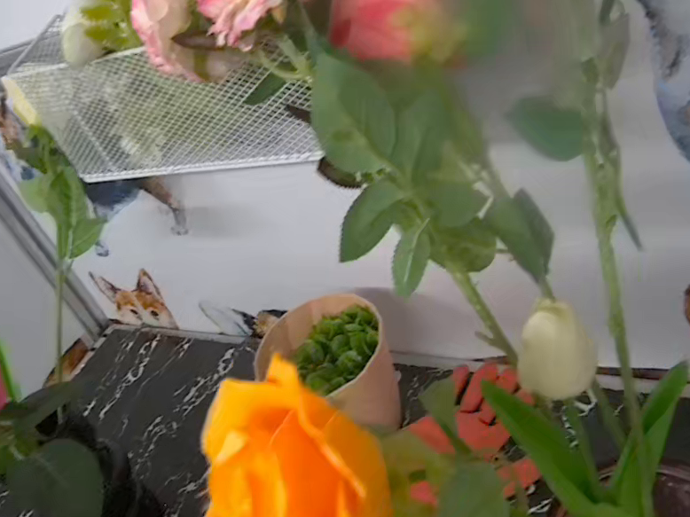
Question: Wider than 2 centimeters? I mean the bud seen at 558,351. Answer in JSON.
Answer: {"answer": true}

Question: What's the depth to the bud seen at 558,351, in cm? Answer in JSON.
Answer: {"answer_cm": 25.6}

